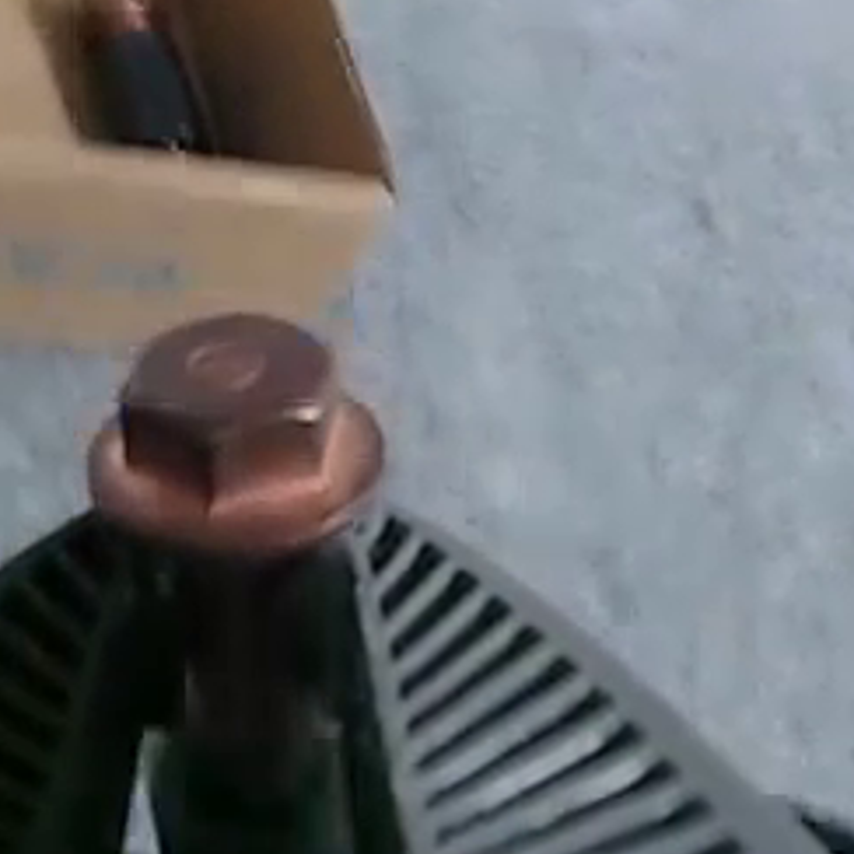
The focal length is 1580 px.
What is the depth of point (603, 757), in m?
0.10
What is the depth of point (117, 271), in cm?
27.2
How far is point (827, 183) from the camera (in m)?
0.44
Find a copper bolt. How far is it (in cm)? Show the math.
Location: (239, 435)
Endpoints: (120, 397), (375, 482)
Size in pixels = sqrt((375 - 120)^2 + (482 - 397)^2) = 269 px
Actual size: about 2.0 cm
Depth = focal length * actual size / size in pixels = 1580 * 2.0 / 269 = 11.7 cm
